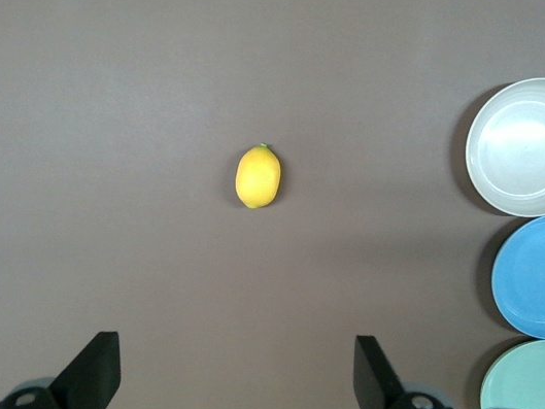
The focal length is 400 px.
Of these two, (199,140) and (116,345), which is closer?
(116,345)

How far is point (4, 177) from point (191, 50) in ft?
1.143

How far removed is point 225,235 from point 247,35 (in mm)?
298

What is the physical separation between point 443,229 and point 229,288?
13.55 inches

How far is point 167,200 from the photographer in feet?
2.000

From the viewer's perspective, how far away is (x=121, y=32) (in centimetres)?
57.5

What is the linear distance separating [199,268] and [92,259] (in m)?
0.170

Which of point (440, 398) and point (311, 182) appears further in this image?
point (440, 398)

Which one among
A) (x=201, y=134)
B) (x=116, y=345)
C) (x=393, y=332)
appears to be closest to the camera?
(x=116, y=345)

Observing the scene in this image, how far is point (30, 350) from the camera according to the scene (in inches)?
25.26

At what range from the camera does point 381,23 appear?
57.6cm

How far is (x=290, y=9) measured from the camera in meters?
0.573

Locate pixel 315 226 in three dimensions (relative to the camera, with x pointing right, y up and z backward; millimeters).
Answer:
(66, -33, -616)

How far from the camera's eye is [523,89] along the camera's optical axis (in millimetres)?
577

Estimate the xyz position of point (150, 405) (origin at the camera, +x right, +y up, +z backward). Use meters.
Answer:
(-0.202, -0.334, -0.655)

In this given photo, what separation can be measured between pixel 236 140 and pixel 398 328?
390 mm

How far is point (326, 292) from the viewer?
2.068 ft

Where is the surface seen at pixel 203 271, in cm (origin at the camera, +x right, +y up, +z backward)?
(-10.9, -10.5, -62.5)

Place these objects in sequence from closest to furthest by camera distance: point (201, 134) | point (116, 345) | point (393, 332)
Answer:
point (116, 345)
point (201, 134)
point (393, 332)

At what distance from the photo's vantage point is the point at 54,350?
0.642 m

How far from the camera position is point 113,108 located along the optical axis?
1.936 feet

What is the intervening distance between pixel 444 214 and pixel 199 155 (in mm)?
384
